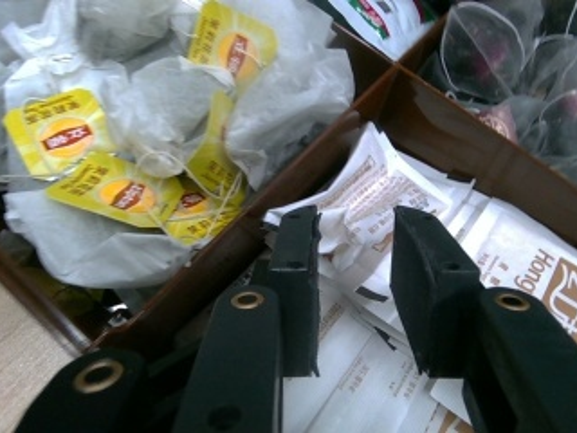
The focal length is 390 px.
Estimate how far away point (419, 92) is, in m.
0.140
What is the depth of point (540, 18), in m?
0.174
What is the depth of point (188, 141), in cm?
11.5
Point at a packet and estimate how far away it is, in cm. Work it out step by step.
Pixel: (105, 188)
Opposite edges: (71, 173), (175, 208)
Apparent span = √((175 - 71)² + (208 - 173)²) = 110 px
Actual span ≈ 3.2 cm
Distance from the camera = focal length × actual span / apparent span = 390 × 3.2 / 110 = 11.3 cm
